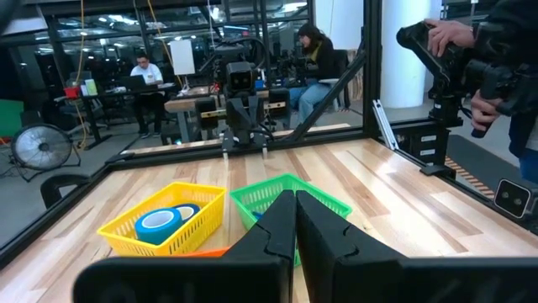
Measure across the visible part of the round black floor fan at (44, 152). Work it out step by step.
Real span: about 54.9 cm
Edge pixels: (35, 124), (50, 170)
Span in pixels = sqrt((50 - 35)^2 + (170 - 124)^2) = 48 px
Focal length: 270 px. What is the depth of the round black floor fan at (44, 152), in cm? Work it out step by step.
Depth = focal length * real span / span in pixels = 270 * 54.9 / 48 = 308.8 cm
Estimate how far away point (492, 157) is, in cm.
248.4
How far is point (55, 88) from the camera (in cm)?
395.7
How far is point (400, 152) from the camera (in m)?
0.65
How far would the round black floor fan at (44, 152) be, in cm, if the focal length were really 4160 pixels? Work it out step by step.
Depth = focal length * real span / span in pixels = 4160 * 54.9 / 48 = 4758.0 cm
